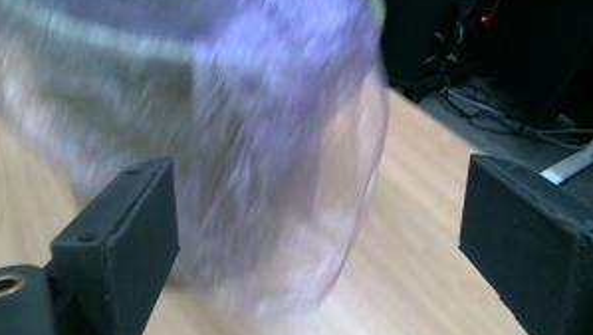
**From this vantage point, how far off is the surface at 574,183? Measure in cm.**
Around 165.5cm.

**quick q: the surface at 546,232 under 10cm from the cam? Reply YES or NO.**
YES.

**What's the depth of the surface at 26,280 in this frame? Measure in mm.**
Around 62mm.

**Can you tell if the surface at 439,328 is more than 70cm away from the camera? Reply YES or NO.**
NO.

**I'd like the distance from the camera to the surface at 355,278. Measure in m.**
Around 0.346m.

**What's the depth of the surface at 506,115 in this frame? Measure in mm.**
Around 1922mm.

